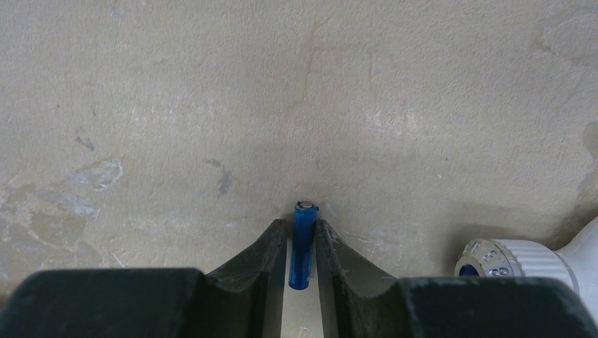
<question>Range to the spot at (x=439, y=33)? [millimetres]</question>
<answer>133 millimetres.</answer>
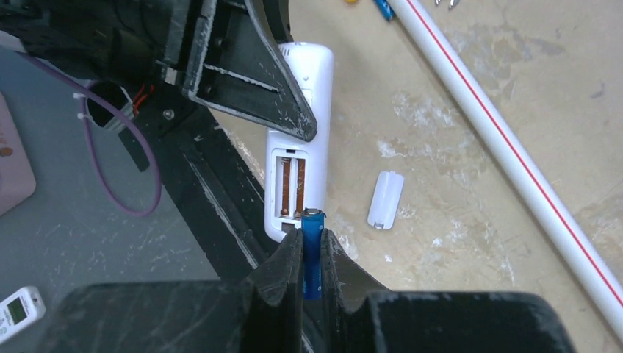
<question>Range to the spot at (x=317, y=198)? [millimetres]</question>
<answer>223 millimetres.</answer>
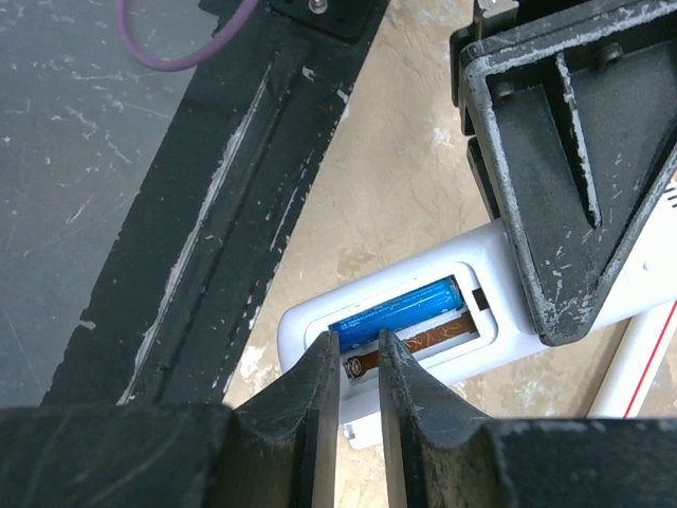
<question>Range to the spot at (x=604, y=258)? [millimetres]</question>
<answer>123 millimetres.</answer>
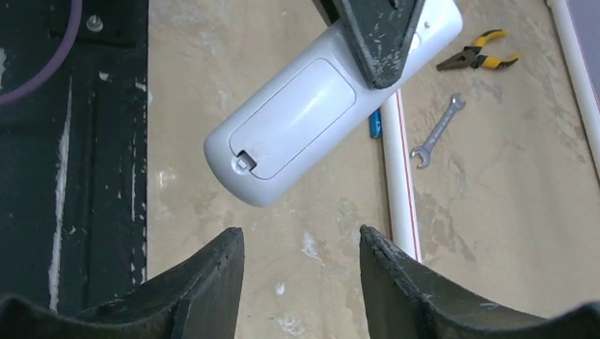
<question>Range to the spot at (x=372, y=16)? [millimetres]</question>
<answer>182 millimetres.</answer>
